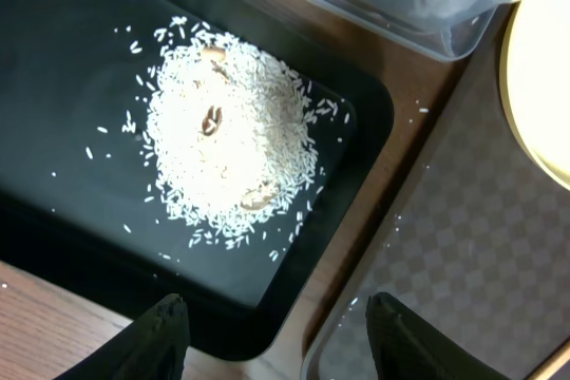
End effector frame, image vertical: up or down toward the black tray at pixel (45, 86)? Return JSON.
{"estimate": "up"}
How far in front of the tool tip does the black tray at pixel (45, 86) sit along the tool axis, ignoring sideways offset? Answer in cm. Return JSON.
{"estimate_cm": 15.1}
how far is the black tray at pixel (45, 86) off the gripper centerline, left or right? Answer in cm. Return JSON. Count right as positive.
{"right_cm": -14.5}
